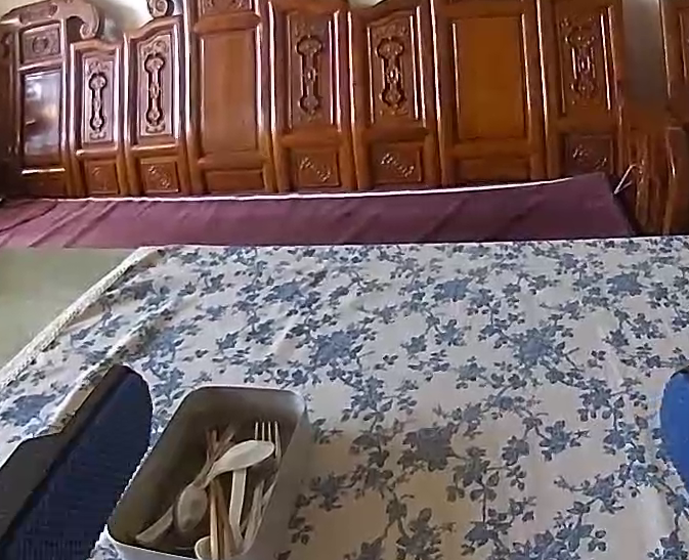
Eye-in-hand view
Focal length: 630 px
In camera coordinates, pixel (74, 262) has a depth of 1.1 m.
Measured from the camera, pixel (619, 0) is 1.3 m away.
Depth comparison of pixel (589, 343) and pixel (605, 466): the farther is pixel (589, 343).
The distance between the lens and pixel (50, 52) is 1.8 m.
The image puts pixel (367, 63) at a depth of 1.6 m.
The distance from pixel (367, 63) to pixel (50, 52) is 1.1 m.
Seen from the camera, pixel (129, 215) lies at a depth of 1.6 m.
